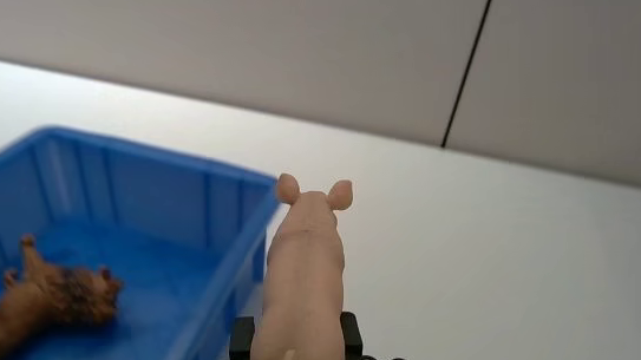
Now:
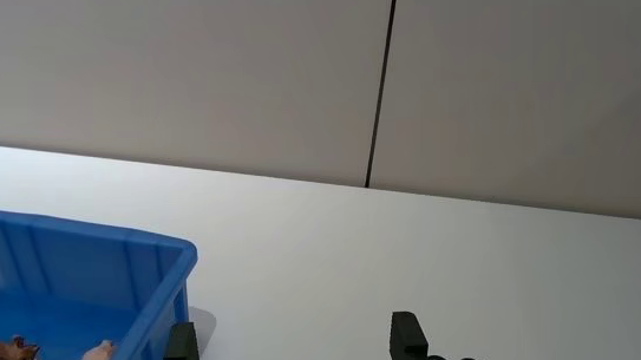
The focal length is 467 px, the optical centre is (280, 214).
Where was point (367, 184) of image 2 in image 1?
[444, 143]
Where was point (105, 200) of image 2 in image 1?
[170, 135]
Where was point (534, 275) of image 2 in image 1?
[634, 259]
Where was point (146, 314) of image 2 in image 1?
[237, 250]
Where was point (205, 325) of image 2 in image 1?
hidden
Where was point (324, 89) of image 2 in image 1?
[415, 35]
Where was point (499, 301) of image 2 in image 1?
[597, 282]
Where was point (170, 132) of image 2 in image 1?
[240, 71]
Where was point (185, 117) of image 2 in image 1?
[259, 56]
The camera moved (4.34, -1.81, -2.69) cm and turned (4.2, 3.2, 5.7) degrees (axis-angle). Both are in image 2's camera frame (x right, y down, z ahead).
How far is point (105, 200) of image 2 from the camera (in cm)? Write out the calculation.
Same point in image 1: (170, 135)
Lens distortion: small
With the camera's turn undone = (170, 135) rotated by (-4.2, -3.2, -5.7) degrees = (138, 182)
Shift in x = 138 − 105 = 33 px
Pixels from centre = 138 − 280 = -142 px
Depth = (focal length × move right − pixels from centre × move ahead) ÷ shift = (467 × 4.34 − (-142) × (-2.69)) ÷ 33 = (2026.78 − 381.98) ÷ 33 = 1644.8 ÷ 33 = 49.8 cm
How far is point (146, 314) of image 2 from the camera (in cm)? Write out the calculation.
Same point in image 1: (237, 250)
Lens distortion: small
With the camera's turn undone = (237, 250) rotated by (-4.2, -3.2, -5.7) degrees = (216, 290)
Shift in x = 216 − 146 = 70 px
Pixels from centre = 216 − 280 = -64 px
Depth = (focal length × move right − pixels from centre × move ahead) ÷ shift = (467 × 4.34 − (-64) × (-2.69)) ÷ 70 = (2026.78 − 172.16) ÷ 70 = 1854.62 ÷ 70 = 26.5 cm
